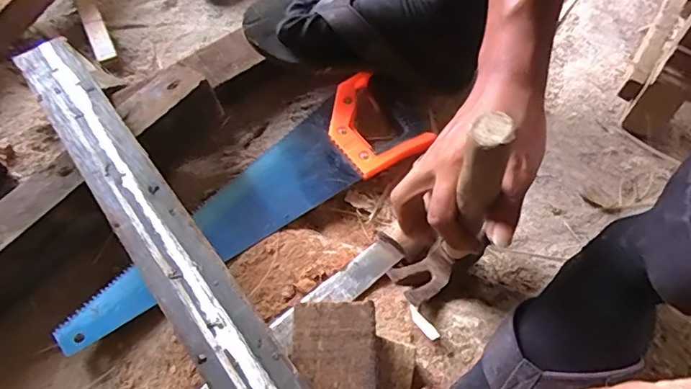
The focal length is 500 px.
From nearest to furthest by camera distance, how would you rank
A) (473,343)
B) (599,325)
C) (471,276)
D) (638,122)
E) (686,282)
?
1. (686,282)
2. (599,325)
3. (473,343)
4. (471,276)
5. (638,122)

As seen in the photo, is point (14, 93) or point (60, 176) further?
point (14, 93)

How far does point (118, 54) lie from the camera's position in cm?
63.4

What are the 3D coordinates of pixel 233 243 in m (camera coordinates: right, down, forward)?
(-0.104, 0.046, 0.470)

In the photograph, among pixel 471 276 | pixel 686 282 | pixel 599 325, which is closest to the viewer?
pixel 686 282

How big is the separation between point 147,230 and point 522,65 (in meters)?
0.296

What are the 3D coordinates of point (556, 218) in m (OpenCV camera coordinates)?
(0.219, 0.025, 0.522)

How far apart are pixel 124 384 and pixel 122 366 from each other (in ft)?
0.049

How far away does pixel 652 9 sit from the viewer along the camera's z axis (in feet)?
2.205

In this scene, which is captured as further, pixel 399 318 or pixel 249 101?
pixel 249 101

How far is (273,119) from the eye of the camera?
0.584 m

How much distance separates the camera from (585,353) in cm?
37.1

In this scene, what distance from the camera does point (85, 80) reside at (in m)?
0.458

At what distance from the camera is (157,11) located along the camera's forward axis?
68.1cm

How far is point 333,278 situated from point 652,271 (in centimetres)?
26.1

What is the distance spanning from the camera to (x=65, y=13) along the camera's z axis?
681mm

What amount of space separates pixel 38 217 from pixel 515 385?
397 mm

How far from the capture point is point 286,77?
588 mm

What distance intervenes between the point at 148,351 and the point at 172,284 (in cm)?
11.5

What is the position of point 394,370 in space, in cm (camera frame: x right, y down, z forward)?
(3.7, 13.3, 38.0)

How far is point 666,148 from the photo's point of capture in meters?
0.563

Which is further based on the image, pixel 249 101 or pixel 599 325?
pixel 249 101

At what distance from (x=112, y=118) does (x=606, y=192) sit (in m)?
0.489
